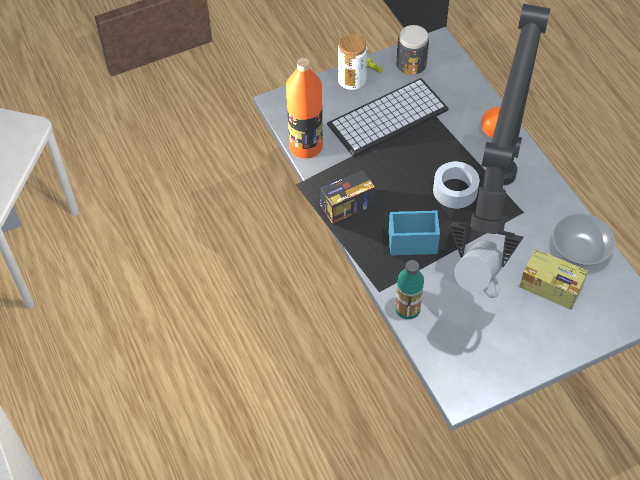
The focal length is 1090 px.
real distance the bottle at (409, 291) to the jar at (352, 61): 0.73 m
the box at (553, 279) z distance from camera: 2.53 m
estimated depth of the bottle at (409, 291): 2.45 m
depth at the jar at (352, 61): 2.86 m
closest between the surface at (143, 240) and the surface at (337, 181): the surface at (337, 181)
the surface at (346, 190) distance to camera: 2.67 m
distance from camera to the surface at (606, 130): 3.88 m
